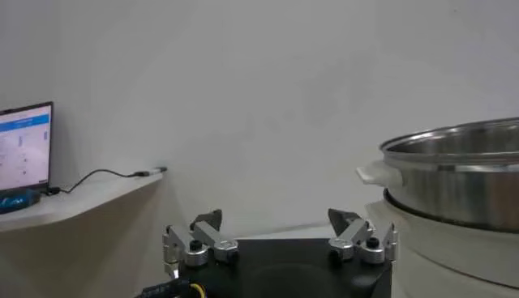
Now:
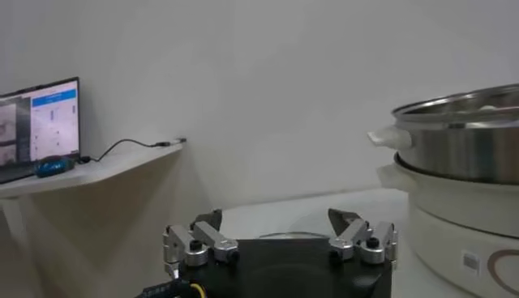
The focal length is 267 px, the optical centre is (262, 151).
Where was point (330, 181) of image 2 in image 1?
[316, 212]
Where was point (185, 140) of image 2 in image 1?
[165, 169]
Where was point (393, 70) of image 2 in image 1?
[376, 102]
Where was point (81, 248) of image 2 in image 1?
[44, 287]
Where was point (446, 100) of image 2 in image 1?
[432, 133]
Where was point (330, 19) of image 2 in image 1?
[314, 51]
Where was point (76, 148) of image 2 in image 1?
[45, 178]
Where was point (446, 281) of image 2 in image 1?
out of view
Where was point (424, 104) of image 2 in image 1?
[411, 138]
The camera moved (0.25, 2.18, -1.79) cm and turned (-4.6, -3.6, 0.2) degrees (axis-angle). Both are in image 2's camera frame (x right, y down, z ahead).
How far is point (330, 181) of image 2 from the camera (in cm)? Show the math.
In image 1: (316, 212)
Lens distortion: small
With the camera's turn undone = (316, 212) rotated by (4.6, 3.6, -0.2) degrees = (333, 190)
Disparity in y = 190 − 181 = 9 px, too small to triangulate
Depth by eye ≈ 72.1 cm
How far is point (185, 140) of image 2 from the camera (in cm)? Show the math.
In image 1: (165, 169)
Lens distortion: small
With the camera's turn undone = (165, 169) rotated by (4.6, 3.6, -0.2) degrees = (184, 148)
Disparity in y = 148 − 140 = 8 px, too small to triangulate
Depth by eye ≈ 76.0 cm
